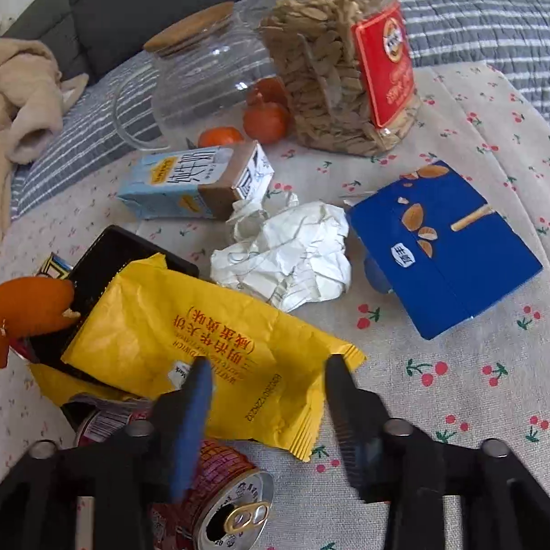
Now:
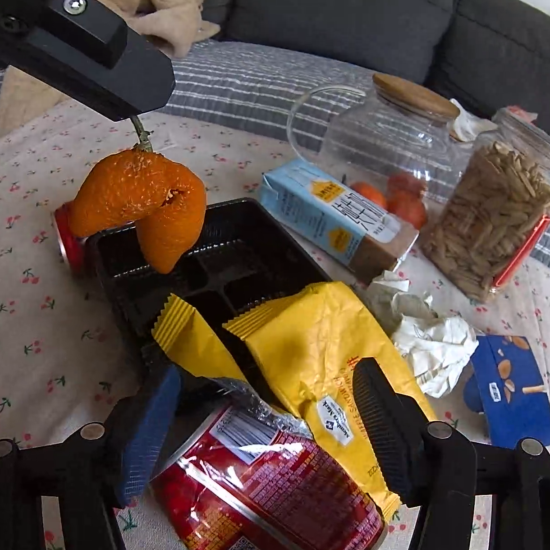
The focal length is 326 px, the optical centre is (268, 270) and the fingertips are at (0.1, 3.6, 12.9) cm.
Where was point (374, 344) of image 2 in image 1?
[185, 297]
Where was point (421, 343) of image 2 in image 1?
[239, 268]
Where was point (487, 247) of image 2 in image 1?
[338, 99]
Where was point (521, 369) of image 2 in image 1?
[442, 203]
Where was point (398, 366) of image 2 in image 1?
[222, 305]
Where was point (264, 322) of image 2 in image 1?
[77, 338]
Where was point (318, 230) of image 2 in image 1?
[175, 206]
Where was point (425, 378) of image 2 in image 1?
[280, 294]
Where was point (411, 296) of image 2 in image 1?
[250, 215]
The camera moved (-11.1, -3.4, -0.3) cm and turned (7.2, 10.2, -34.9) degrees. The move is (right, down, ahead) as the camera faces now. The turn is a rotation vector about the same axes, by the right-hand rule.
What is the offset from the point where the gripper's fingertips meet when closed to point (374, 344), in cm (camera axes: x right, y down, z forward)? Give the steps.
Match in image 1: (185, 297)
Lens distortion: small
Corrected for the turn = (185, 297) rotated by (-7.2, -10.2, 34.9) degrees = (109, 265)
Parallax in x = 109 - 374 = -265 px
Pixels from centre = 109 - 268 = -159 px
Depth = (focal length * move right - pixels from centre * move ahead) / parallax = (326 * (-11.1) - (-159) * (-0.3)) / (-265) = (-3618.6 - 47.7) / (-265) = -3666.3 / (-265) = 13.8 cm
Right of the camera: about 4.8 cm
Down from the camera: about 3.3 cm
Offset = (right, down, depth) - fingertips = (4.8, 3.3, 13.8) - (0.1, 3.6, 12.9) = (4.7, -0.3, 0.9) cm
Would closing now pinch that exact spot? maybe
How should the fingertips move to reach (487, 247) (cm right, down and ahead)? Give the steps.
Match in image 1: (338, 99)
Lens distortion: too large to triangulate
Estimated depth: about 21.3 cm
Right of the camera: about 17.2 cm
Down from the camera: about -1.8 cm
Offset = (right, down, depth) - fingertips = (17.2, -1.8, 21.3) - (0.1, 3.6, 12.9) = (17.1, -5.4, 8.4) cm
Would closing now pinch that exact spot? no
